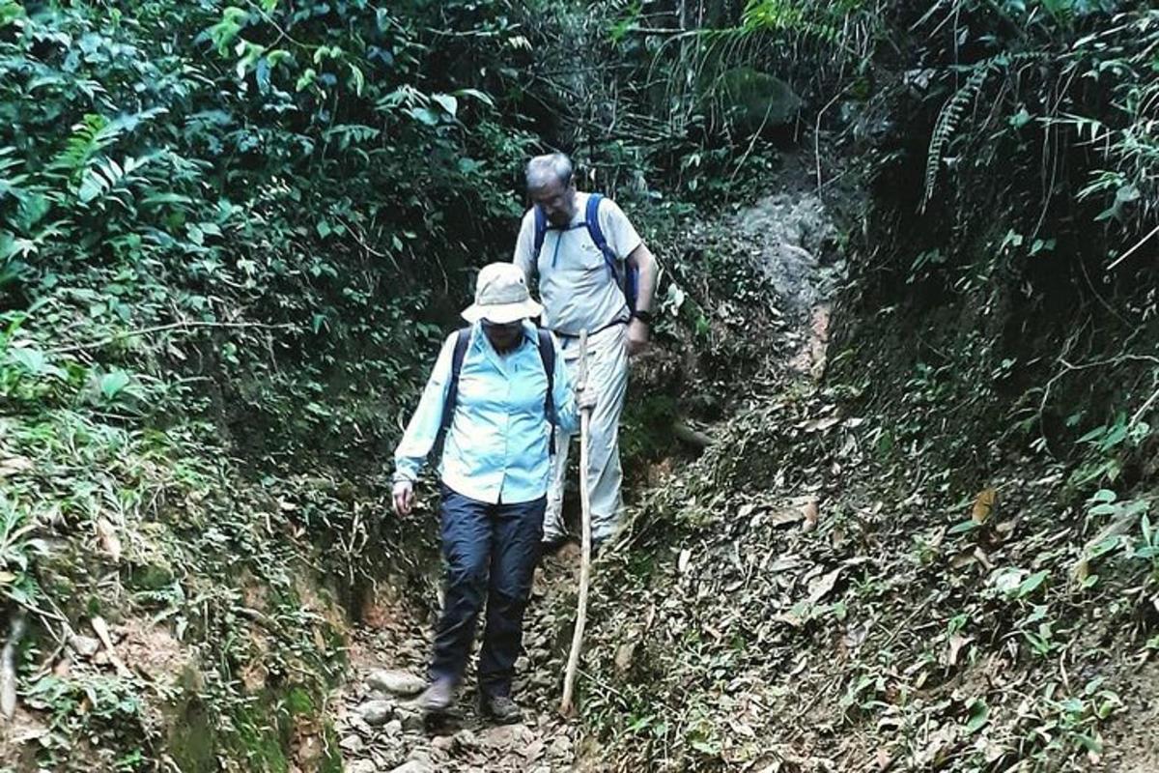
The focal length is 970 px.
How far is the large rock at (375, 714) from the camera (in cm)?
530.5
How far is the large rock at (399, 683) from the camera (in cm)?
561.3
